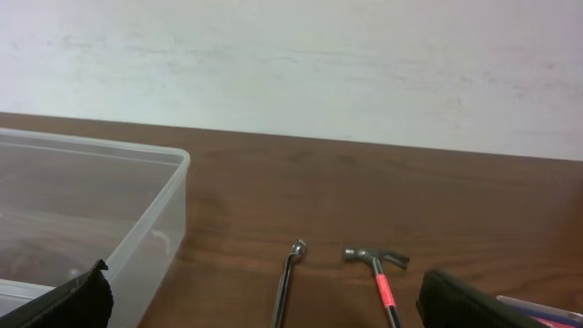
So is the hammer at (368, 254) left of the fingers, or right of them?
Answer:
Right.
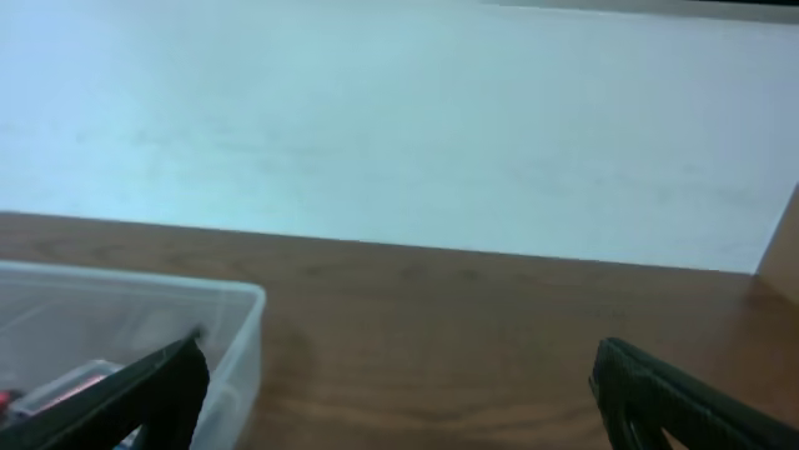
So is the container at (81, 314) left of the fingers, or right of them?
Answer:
Left.
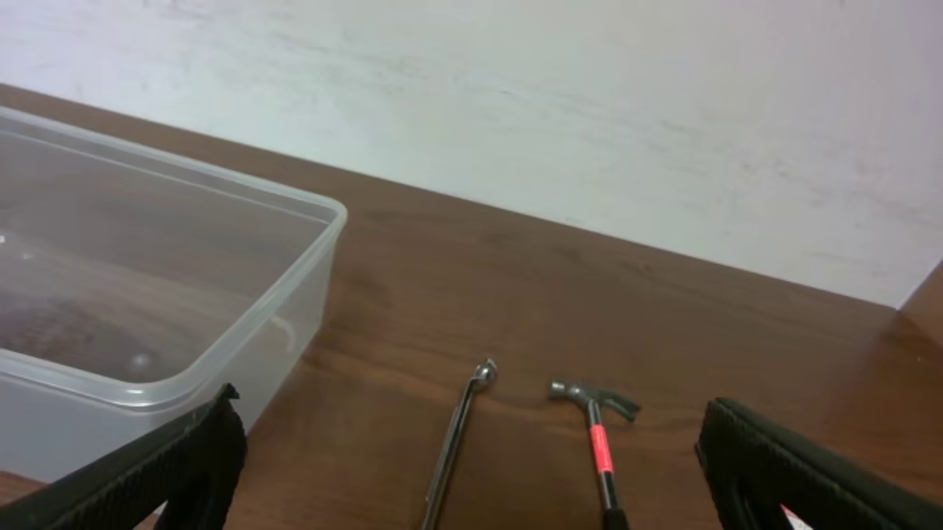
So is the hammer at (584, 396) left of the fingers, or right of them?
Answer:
Right.
